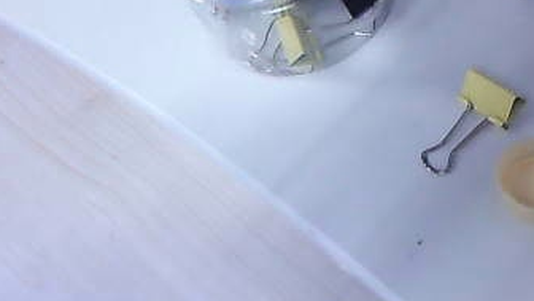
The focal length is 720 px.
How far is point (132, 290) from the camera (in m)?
0.380
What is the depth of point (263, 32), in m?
0.337
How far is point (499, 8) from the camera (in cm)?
34.4
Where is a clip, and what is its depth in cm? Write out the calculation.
Position in the image: (488, 99)
Endpoints: (443, 173), (497, 83)
Apparent size = √((497 − 443)² + (173 − 83)²) = 105 px
True size ≈ 4.5 cm
Depth = focal length × true size / apparent size = 720 × 4.5 / 105 = 30.9 cm
